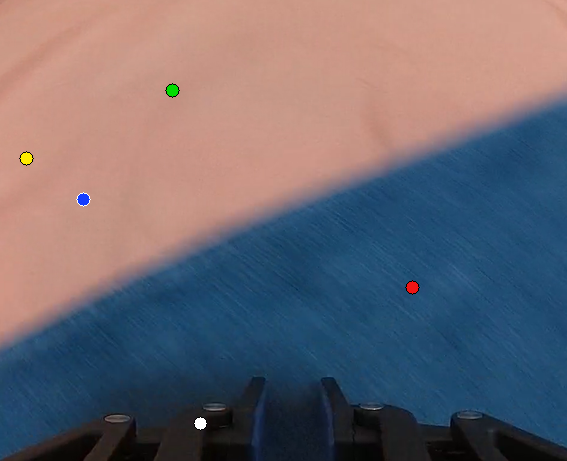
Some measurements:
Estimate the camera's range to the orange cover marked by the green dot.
~10.5 inches
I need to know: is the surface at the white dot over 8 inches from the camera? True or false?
false
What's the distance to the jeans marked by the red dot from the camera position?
~6.8 inches
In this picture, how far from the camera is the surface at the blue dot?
~8.7 inches
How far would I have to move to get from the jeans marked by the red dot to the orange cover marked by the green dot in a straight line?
~7.5 inches
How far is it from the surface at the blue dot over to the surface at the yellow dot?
~2.3 inches
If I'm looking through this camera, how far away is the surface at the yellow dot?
~9.3 inches
